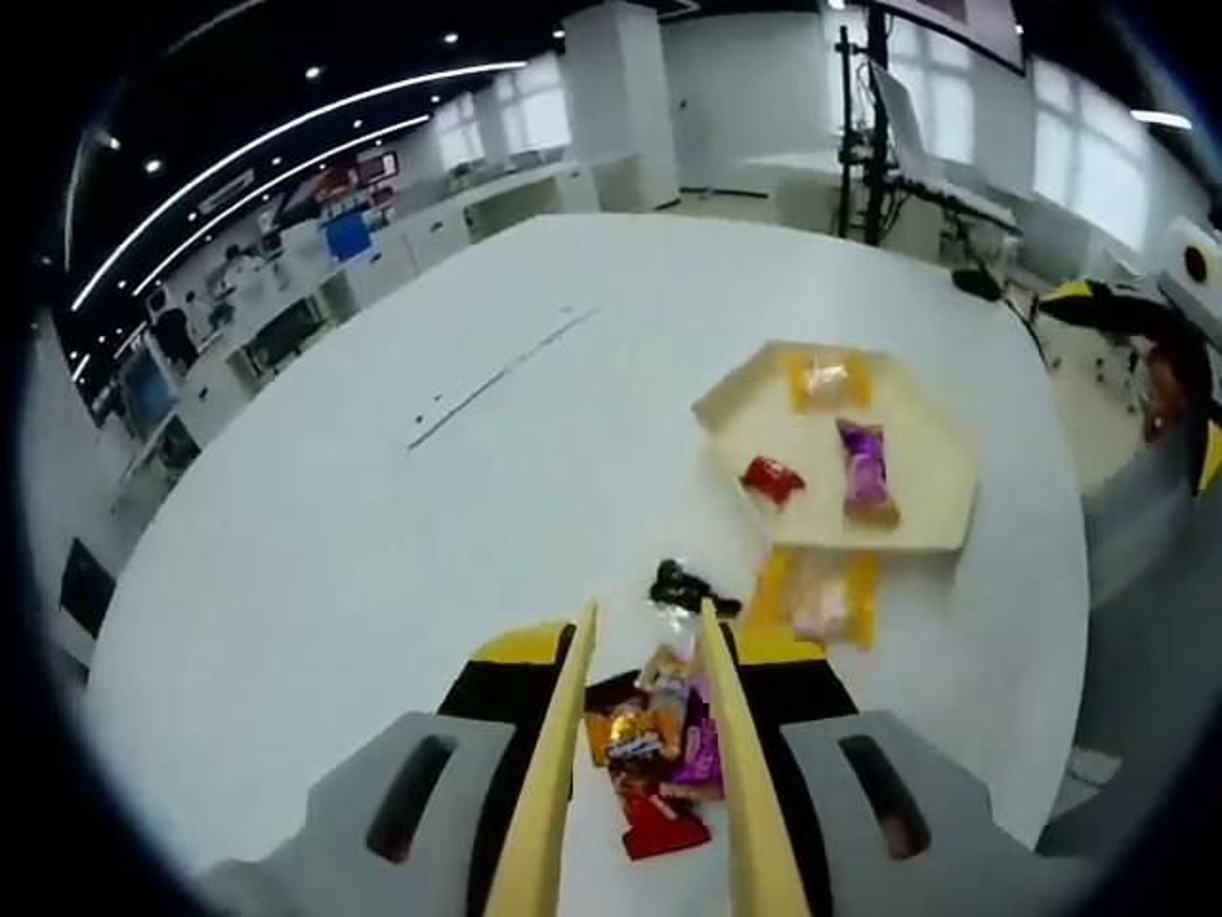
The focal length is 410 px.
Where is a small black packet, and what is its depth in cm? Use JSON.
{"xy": [678, 579], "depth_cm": 21.6}
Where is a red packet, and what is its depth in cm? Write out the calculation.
Location: (772, 478)
Edges: (749, 466), (792, 492)
Apparent size = sqrt((792 - 749)**2 + (492 - 466)**2) = 50 px
Physical size ~ 3.2 cm
Depth = focal length * physical size / apparent size = 410 * 3.2 / 50 = 26.2 cm
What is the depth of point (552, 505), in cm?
27.5
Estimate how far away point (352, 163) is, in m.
3.06
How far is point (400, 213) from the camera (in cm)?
251.3
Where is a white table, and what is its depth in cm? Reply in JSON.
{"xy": [384, 535], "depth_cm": 27.1}
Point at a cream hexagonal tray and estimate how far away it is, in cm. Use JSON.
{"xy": [917, 526], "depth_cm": 21.4}
